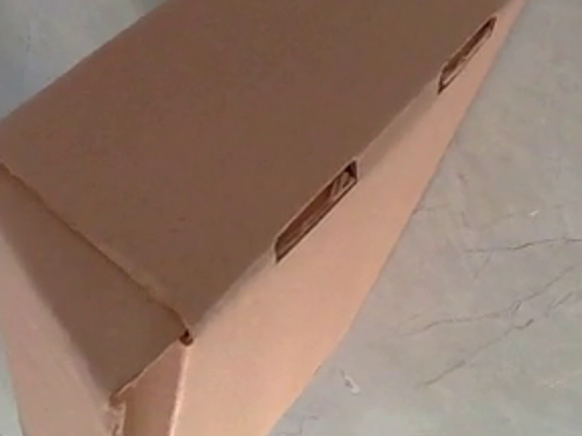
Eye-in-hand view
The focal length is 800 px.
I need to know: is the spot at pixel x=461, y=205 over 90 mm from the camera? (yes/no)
Yes.
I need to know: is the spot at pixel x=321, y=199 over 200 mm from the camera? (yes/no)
No.
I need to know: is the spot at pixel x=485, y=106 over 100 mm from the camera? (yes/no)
Yes.
